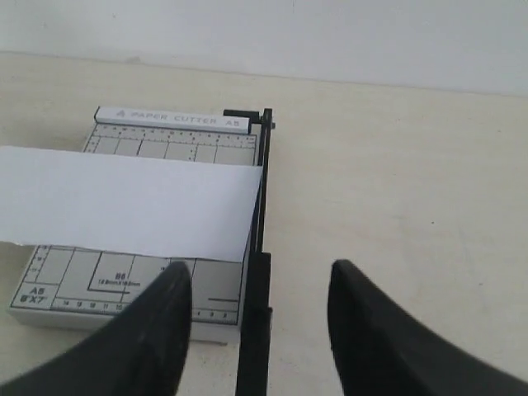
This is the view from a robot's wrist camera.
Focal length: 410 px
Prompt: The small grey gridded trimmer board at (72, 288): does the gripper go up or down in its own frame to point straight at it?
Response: down

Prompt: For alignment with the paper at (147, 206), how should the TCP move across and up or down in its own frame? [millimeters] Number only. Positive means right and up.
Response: (-101, -79)

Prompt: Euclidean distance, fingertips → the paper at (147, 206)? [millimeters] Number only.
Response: 270

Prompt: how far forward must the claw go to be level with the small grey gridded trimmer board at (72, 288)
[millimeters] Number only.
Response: 169

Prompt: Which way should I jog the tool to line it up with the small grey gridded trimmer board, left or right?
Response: left

